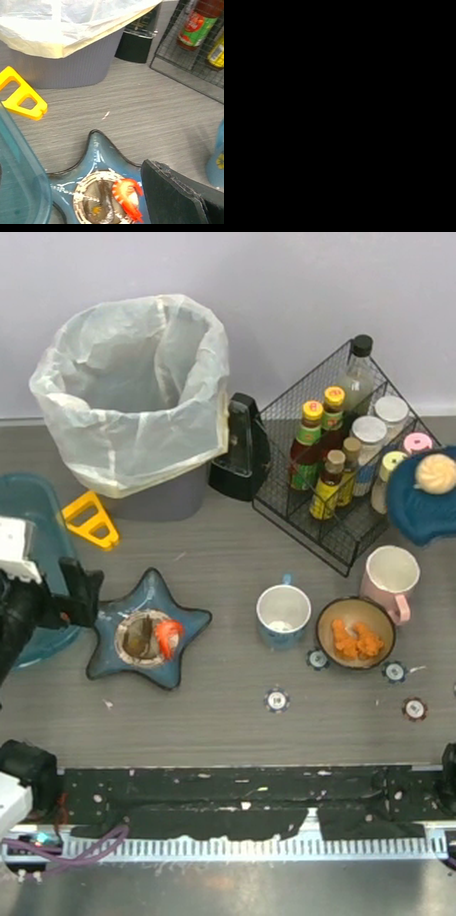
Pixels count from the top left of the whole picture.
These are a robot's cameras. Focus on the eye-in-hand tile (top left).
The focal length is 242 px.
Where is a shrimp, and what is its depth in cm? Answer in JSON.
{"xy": [127, 196], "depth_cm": 38.7}
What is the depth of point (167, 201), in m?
0.11
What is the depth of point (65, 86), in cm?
49.1
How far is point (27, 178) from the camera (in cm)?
39.8
